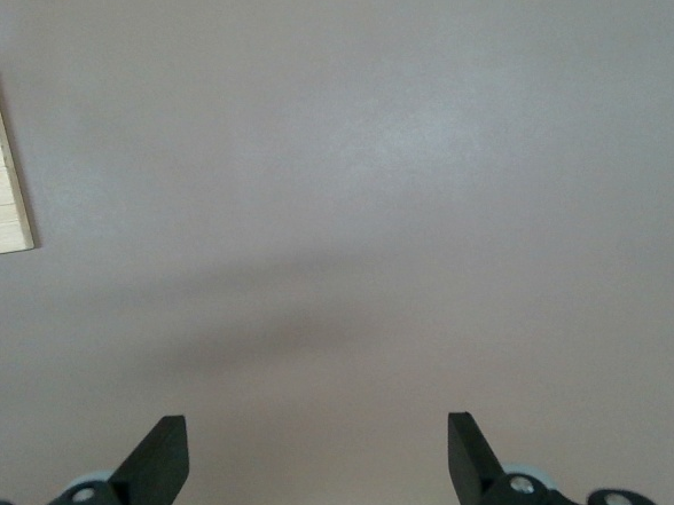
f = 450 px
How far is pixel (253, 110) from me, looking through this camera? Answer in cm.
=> Looks like 59.7 centimetres.
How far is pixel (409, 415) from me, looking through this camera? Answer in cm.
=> Looks like 65.3 centimetres.
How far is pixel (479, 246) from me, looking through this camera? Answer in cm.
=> Looks like 61.4 centimetres.
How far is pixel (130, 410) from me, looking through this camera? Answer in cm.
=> Looks like 66.5 centimetres.
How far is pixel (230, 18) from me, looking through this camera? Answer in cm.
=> Looks like 58.1 centimetres.
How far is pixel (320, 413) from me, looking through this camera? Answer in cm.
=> Looks like 65.7 centimetres.
